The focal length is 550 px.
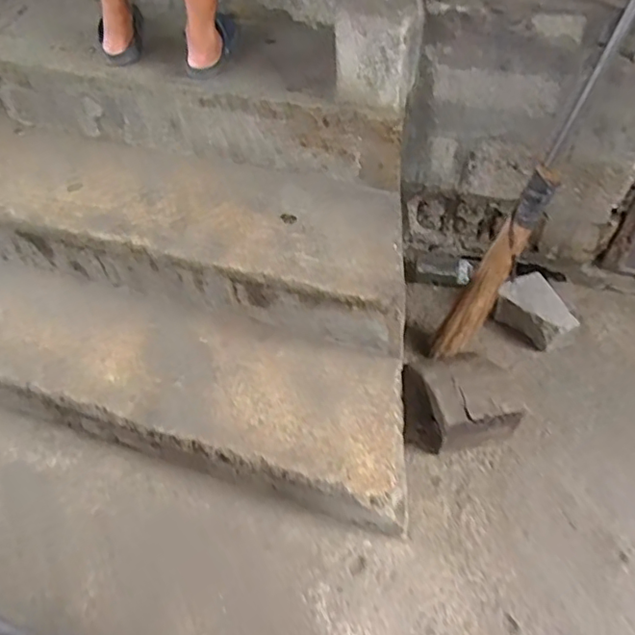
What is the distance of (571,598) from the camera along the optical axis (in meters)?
1.173

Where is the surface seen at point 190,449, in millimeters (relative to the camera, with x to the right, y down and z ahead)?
(-299, 310, 1290)

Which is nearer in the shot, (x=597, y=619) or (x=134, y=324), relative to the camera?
(x=597, y=619)

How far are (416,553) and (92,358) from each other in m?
0.941

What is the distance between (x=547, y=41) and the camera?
1.144 metres

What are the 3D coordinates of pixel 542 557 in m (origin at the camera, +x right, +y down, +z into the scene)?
(0.500, 0.534, 1.226)

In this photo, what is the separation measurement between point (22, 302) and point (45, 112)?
22.07 inches

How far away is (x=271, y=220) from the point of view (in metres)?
1.403

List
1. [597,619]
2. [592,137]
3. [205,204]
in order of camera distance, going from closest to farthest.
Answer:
[597,619] < [592,137] < [205,204]

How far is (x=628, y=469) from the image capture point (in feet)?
4.316

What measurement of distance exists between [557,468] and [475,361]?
0.321 m

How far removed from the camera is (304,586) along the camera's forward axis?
4.042ft

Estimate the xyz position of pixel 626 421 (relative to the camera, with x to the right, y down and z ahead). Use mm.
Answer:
(776, 262, 1382)

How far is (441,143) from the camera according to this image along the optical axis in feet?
4.639

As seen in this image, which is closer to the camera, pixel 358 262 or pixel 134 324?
pixel 358 262

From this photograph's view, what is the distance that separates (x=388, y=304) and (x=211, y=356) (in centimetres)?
48.5

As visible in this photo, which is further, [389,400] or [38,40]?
[38,40]

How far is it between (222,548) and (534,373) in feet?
3.007

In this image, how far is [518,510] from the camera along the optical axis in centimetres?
129.1

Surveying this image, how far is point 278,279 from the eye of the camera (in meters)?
1.294

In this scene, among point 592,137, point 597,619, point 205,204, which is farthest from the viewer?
point 205,204

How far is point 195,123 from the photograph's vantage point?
146.3 centimetres

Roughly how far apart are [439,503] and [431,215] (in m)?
0.830
